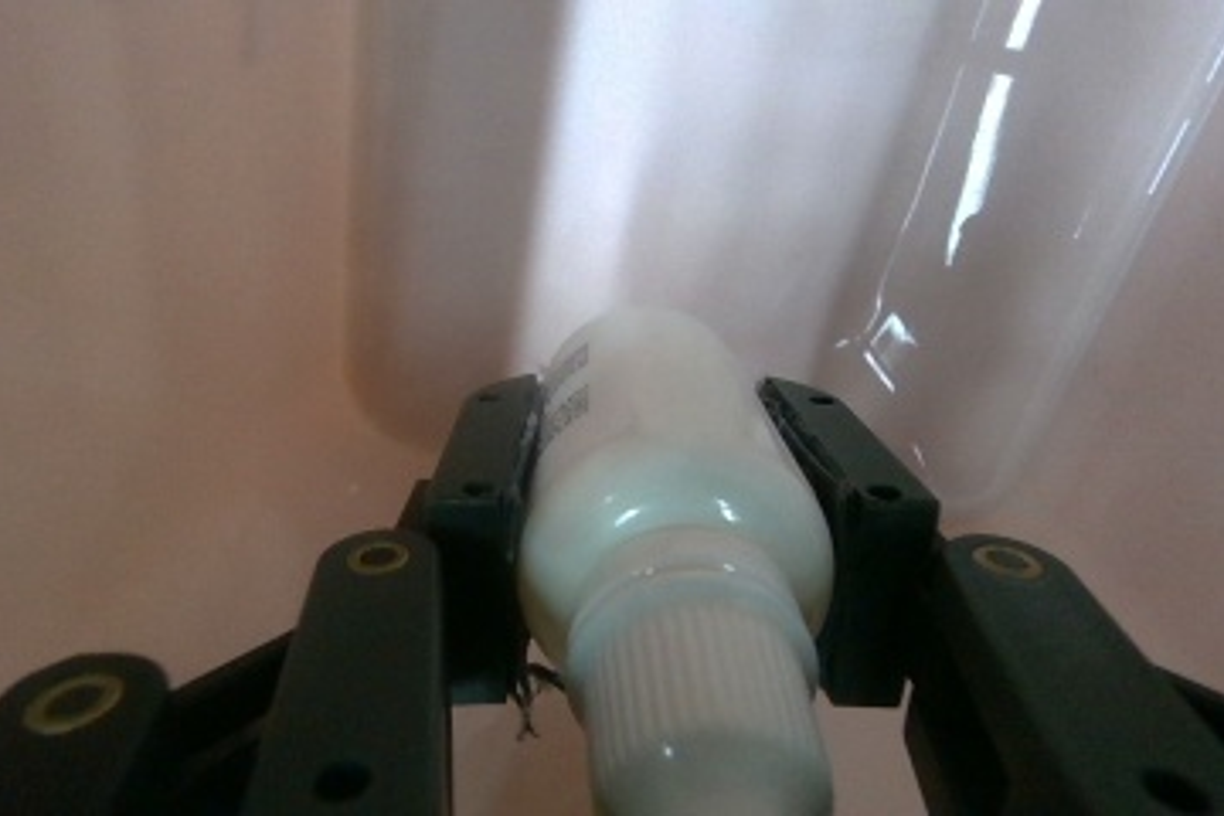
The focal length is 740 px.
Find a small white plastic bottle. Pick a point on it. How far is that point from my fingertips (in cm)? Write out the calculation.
Where the fingertips would meet: at (631, 464), depth ≈ 11.2 cm
Small white plastic bottle: at (678, 566), depth ≈ 6.9 cm
Forward = object depth - fingertip depth = 6.9 - 11.2 = -4.3 cm
Right of the fingertips ≈ 0.1 cm
Down from the fingertips ≈ 0.6 cm
Straight-line distance = √(forward² + right² + down²) = √((-4.3)² + 0.1² + 0.6²) = 4.3 cm
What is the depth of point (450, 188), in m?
0.133
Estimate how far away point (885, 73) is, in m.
0.120
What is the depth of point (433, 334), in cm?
14.7
